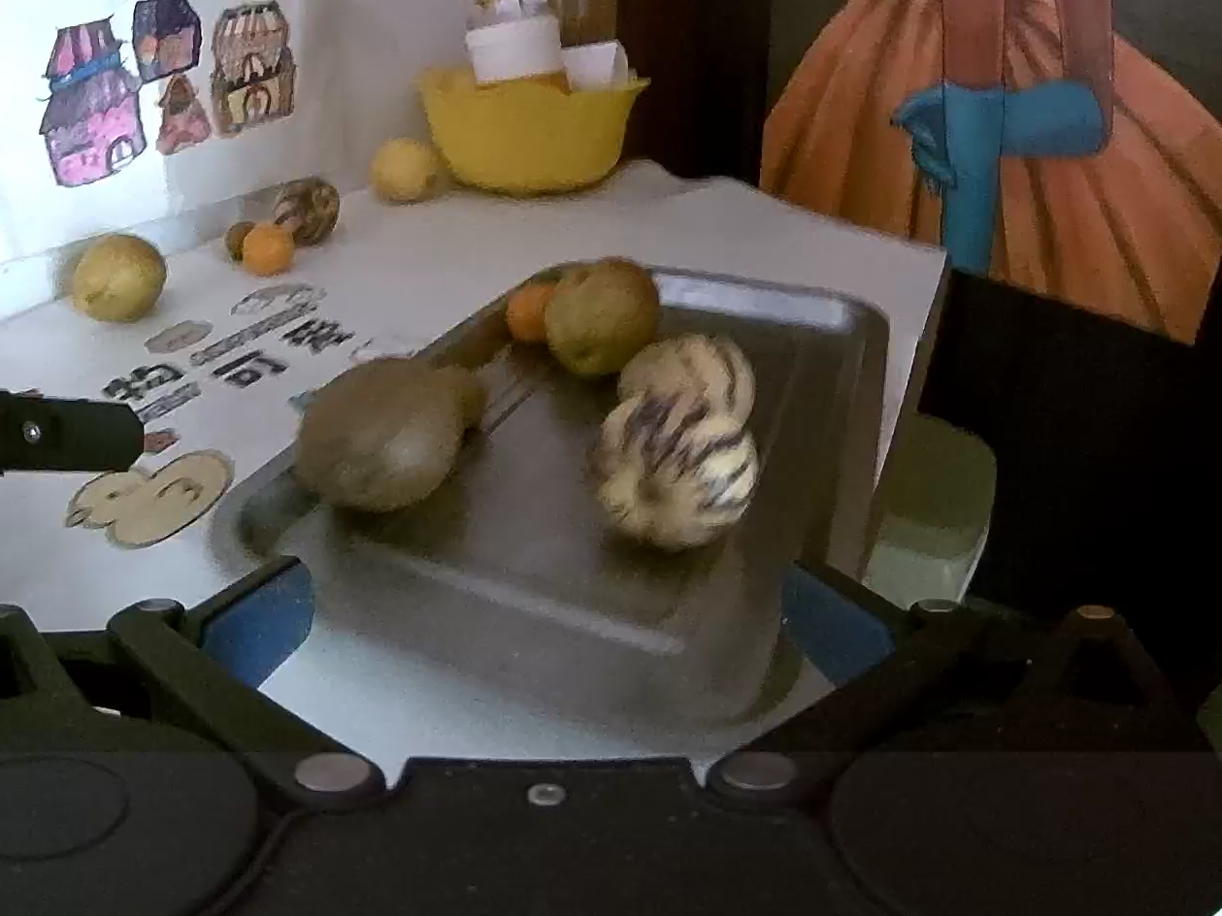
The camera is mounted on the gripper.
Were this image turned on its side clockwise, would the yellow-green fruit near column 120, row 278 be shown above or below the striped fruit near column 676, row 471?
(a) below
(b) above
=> (b) above
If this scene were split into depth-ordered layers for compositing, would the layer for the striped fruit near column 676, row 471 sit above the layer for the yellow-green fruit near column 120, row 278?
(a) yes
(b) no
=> (a) yes
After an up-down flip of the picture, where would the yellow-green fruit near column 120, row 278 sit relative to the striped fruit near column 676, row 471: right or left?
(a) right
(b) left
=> (b) left
